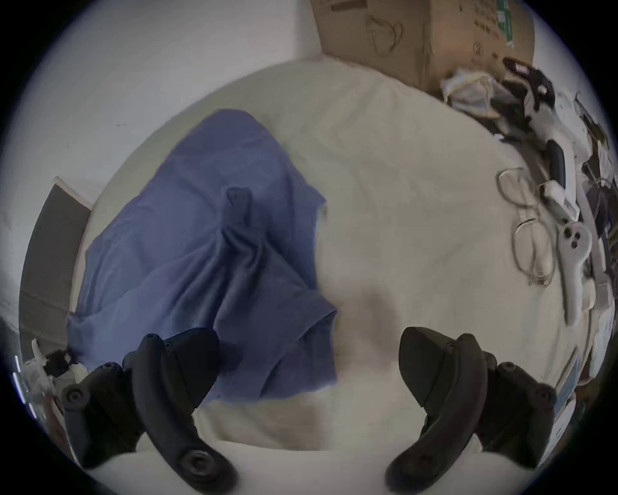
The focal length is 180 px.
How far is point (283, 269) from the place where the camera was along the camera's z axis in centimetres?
13.6

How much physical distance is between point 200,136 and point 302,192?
206 mm

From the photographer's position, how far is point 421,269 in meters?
0.114

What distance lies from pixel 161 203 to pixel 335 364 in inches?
10.07

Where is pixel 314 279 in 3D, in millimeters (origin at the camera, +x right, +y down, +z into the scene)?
(4, 22, 127)

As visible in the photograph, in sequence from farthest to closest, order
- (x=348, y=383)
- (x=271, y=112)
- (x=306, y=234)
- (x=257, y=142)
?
(x=271, y=112), (x=257, y=142), (x=306, y=234), (x=348, y=383)

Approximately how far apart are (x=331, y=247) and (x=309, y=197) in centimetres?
5.1

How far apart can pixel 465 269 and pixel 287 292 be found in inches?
5.44

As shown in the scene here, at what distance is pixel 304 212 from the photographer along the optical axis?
0.493ft

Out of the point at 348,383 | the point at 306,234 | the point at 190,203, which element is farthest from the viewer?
the point at 190,203

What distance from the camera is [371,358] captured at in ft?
0.325

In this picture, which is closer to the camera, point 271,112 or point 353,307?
point 353,307

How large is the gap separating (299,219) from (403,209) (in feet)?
0.285

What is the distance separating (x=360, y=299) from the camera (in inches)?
4.54

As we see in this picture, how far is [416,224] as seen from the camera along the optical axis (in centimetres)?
12.7

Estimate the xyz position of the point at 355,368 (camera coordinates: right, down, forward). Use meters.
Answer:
(0.030, 0.077, 0.098)

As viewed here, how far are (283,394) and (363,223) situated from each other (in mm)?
137

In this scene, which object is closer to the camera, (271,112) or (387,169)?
(387,169)

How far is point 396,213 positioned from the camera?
0.440 feet

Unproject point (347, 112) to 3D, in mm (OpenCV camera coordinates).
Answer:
(53, -184, 202)

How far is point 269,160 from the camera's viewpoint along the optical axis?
0.180 meters

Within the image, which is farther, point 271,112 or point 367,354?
point 271,112

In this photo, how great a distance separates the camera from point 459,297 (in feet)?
0.327
